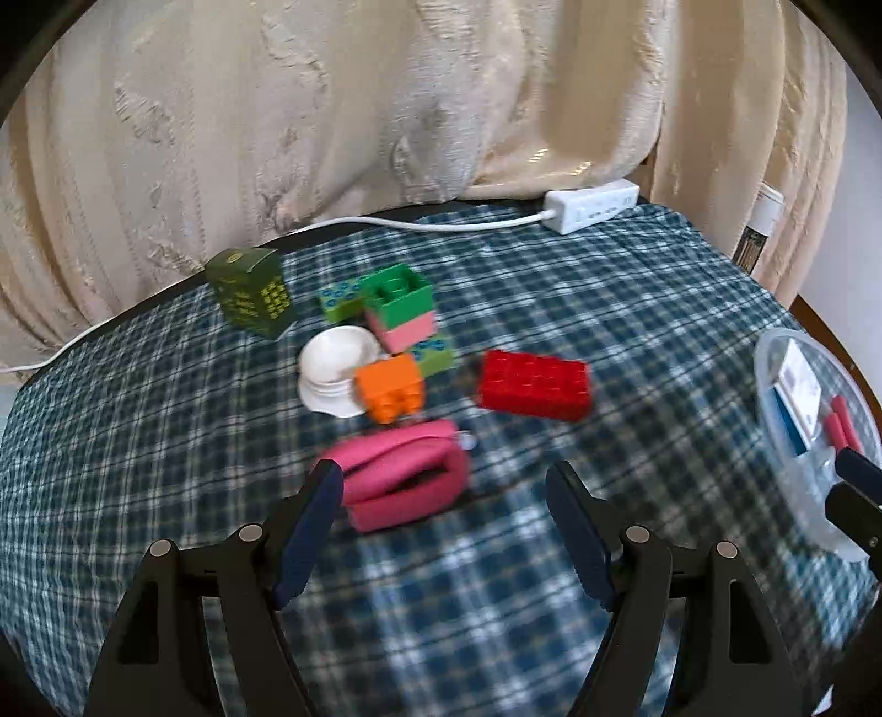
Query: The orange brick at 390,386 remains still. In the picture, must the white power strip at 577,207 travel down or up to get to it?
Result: down
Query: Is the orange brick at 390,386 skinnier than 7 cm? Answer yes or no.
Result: yes
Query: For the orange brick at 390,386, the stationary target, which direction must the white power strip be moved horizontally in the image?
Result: left
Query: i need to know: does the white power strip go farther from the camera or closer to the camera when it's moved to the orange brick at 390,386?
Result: closer
